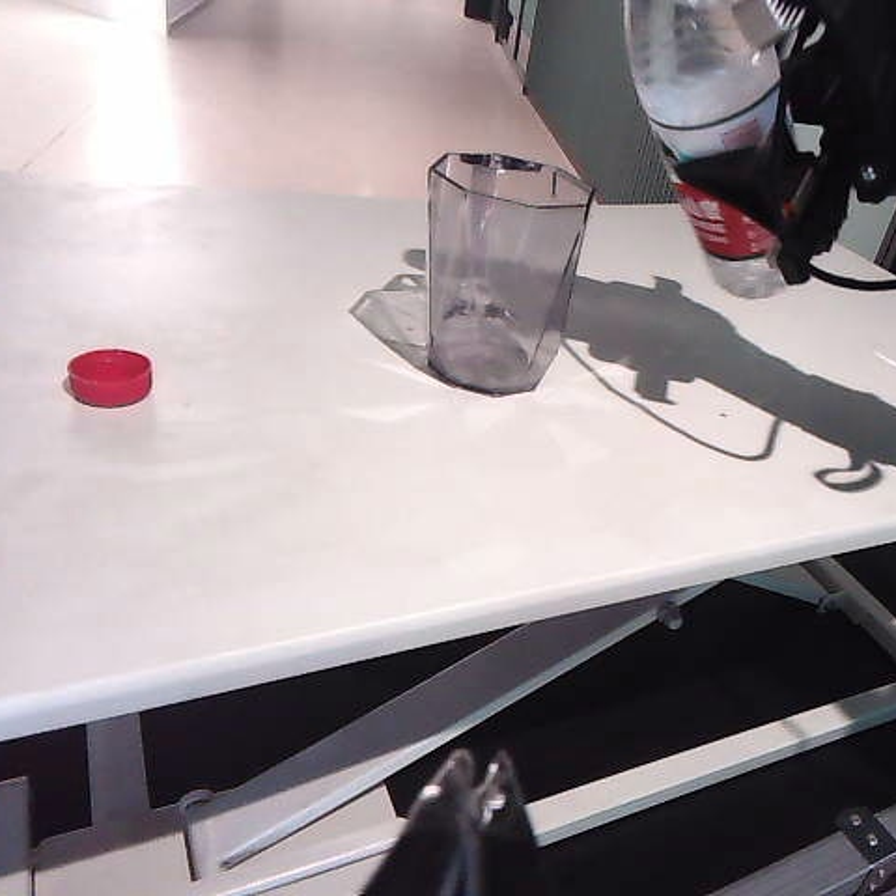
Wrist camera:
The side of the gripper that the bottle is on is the right.
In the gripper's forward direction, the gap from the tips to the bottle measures thirty-four centimetres.
